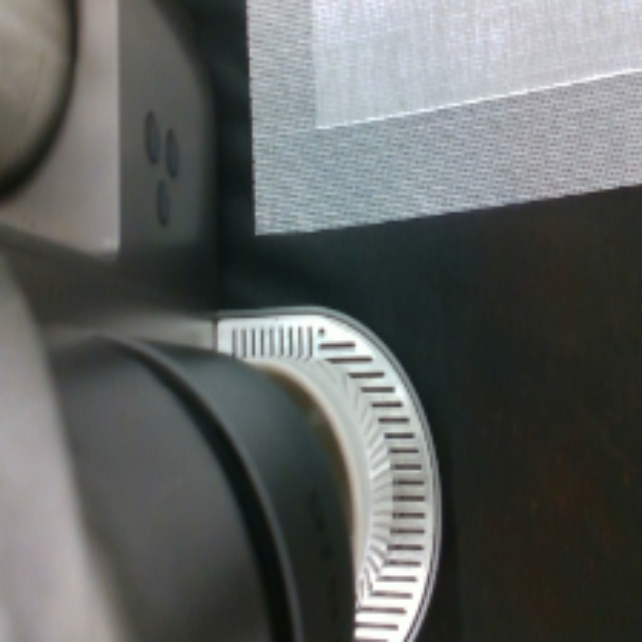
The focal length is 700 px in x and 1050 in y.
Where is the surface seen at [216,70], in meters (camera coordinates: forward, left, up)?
(0.442, 0.072, 0.105)

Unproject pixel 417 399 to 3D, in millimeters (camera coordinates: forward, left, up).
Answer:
(388, -47, -29)

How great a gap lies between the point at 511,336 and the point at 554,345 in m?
0.023

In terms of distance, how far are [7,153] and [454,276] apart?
0.775 ft

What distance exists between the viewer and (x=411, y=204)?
0.416 metres

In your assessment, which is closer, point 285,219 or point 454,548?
point 454,548

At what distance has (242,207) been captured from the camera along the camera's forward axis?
0.433m

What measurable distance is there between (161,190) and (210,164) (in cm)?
7.5

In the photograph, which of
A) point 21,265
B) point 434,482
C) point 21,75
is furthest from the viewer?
point 434,482

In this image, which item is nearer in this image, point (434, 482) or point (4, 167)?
point (4, 167)

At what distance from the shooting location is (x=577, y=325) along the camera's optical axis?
393 mm

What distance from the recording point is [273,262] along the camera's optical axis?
0.428 metres

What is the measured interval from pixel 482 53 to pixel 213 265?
0.585 ft

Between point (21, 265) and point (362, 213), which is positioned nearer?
point (21, 265)

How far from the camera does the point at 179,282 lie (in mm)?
365

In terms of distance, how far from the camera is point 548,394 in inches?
15.54

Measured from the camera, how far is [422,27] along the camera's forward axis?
42.1 cm

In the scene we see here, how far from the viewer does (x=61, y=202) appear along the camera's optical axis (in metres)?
0.308

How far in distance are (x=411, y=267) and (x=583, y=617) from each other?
0.159 m

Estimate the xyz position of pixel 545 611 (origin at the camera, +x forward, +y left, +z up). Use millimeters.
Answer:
(389, -118, -106)

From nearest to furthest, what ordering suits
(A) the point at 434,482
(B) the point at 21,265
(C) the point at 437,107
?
1. (B) the point at 21,265
2. (A) the point at 434,482
3. (C) the point at 437,107

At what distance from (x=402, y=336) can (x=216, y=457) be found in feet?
0.891

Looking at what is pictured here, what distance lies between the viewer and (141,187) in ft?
1.066
